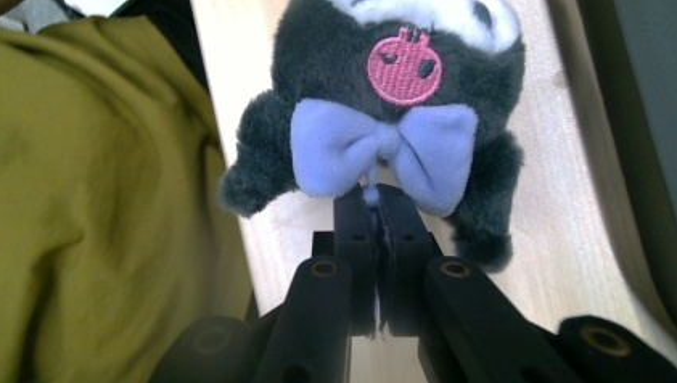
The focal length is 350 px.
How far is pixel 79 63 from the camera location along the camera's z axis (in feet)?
0.796

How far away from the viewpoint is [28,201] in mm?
220

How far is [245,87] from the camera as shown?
0.173 meters

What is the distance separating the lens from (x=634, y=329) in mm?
123

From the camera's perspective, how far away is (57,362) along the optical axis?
232 millimetres

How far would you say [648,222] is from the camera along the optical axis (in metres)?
0.114

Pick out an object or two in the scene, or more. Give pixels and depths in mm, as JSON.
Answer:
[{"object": "olive sleeve", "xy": [100, 198], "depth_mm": 224}, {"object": "lavender bow", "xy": [431, 144], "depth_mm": 85}, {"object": "plush toy", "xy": [399, 87], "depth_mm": 85}]

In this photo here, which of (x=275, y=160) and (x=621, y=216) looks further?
(x=621, y=216)

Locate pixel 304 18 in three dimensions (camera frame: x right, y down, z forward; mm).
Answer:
(-8, -42, 85)

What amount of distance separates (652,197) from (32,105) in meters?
0.334

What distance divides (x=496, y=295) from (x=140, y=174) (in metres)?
0.248

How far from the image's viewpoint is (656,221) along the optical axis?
4.33 inches

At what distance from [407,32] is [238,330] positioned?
7.4cm

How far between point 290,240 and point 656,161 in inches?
5.48

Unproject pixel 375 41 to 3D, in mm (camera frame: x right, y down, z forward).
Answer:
(9, -36, 84)

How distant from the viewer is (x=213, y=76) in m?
0.179

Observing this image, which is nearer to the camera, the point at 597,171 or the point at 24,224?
the point at 597,171

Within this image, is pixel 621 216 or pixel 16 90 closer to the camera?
pixel 621 216
